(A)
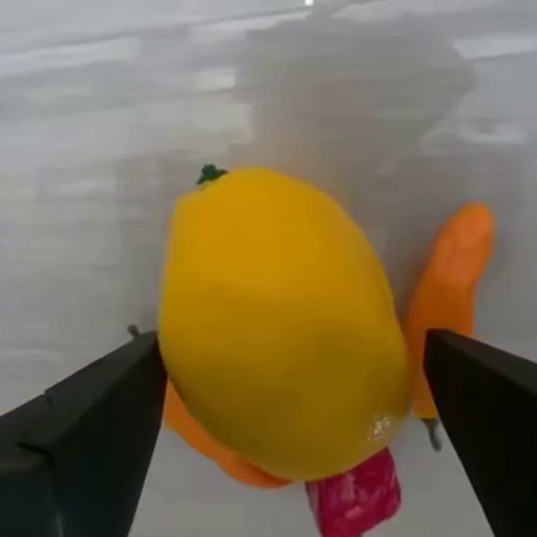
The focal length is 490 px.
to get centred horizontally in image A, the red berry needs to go left.
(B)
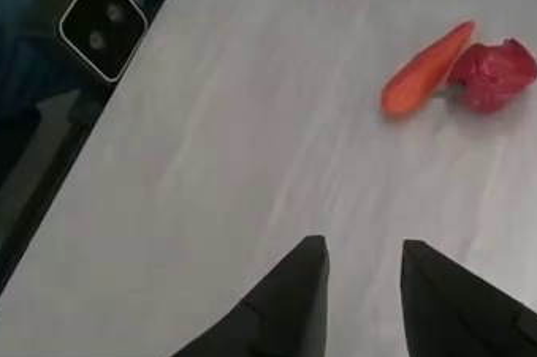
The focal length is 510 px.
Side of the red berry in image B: right.
